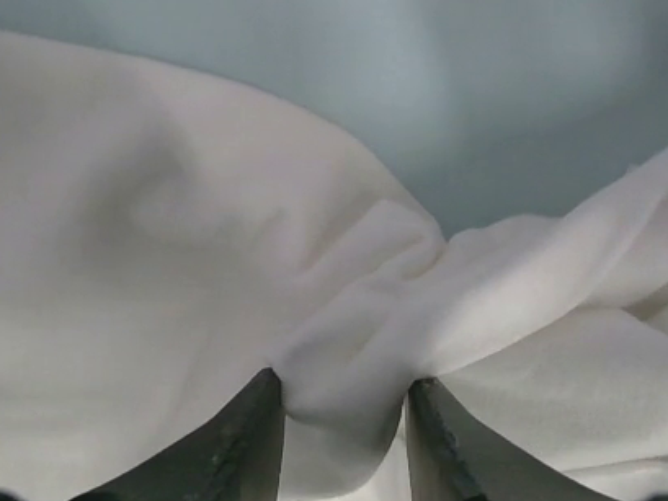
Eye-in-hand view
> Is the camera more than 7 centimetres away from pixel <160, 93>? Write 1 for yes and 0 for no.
1
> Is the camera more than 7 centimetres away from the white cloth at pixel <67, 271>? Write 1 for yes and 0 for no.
1
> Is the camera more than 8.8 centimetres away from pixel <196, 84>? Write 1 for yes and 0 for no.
1
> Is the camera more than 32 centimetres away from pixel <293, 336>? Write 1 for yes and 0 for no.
0
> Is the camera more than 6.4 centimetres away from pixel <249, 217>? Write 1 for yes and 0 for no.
1
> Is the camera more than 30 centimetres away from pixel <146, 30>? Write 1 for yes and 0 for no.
0
